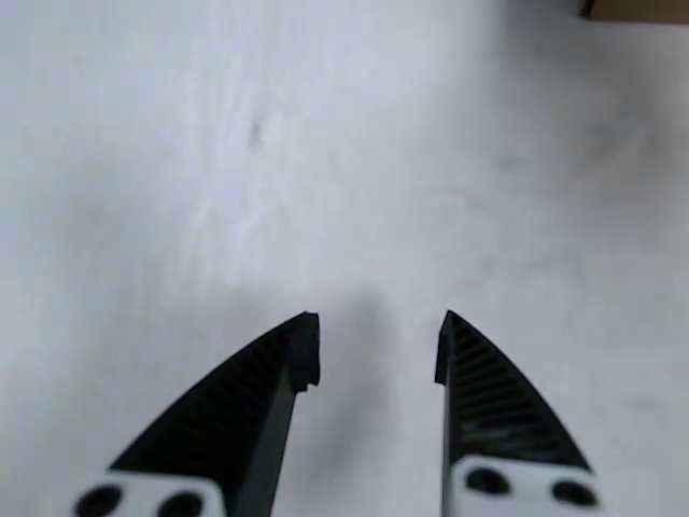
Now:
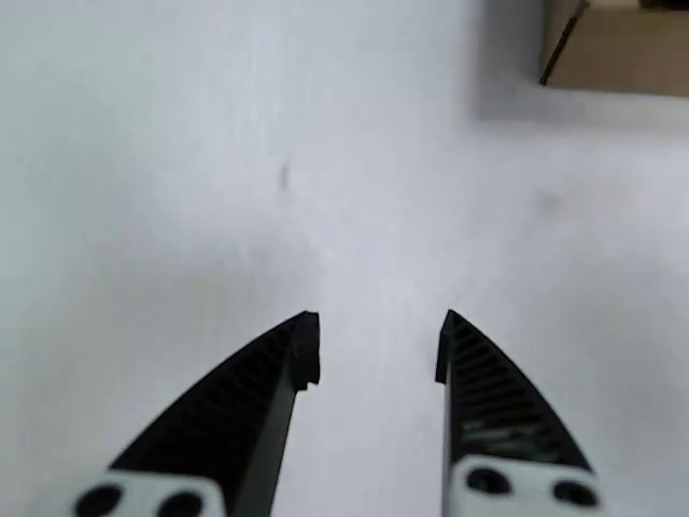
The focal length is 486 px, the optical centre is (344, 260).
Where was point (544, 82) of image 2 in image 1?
[587, 14]
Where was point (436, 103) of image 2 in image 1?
[450, 41]
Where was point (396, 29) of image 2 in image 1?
out of view
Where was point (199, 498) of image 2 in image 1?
on the gripper
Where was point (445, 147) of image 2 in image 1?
[462, 91]
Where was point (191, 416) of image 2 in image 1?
on the gripper
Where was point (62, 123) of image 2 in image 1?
out of view
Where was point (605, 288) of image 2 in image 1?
out of view
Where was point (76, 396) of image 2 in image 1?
out of view
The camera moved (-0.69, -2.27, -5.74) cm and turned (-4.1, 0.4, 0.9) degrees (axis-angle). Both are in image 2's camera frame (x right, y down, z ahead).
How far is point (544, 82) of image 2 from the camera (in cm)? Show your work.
In image 1: (587, 14)
Lens distortion: small
Corrected for the turn = (587, 14) rotated by (4.1, -0.4, -0.9) degrees = (588, -34)
Parallax in y = -34 - 82 = -116 px
Pixels from centre = -34 - 260 = -294 px
Depth = (focal length * move down - pixels from centre * move ahead) / parallax = (486 * (-2.27) - (-294) * (-5.74)) / (-116) = (-1103.22 - 1687.56) / (-116) = -2790.78 / (-116) = 24.1 cm
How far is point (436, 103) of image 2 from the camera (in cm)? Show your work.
In image 1: (450, 41)
Lens distortion: small
Corrected for the turn = (450, 41) rotated by (4.1, -0.4, -0.9) degrees = (446, -4)
Parallax in y = -4 - 103 = -107 px
Pixels from centre = -4 - 260 = -264 px
Depth = (focal length * move down - pixels from centre * move ahead) / parallax = (486 * (-2.27) - (-264) * (-5.74)) / (-107) = (-1103.22 - 1515.36) / (-107) = -2618.58 / (-107) = 24.5 cm
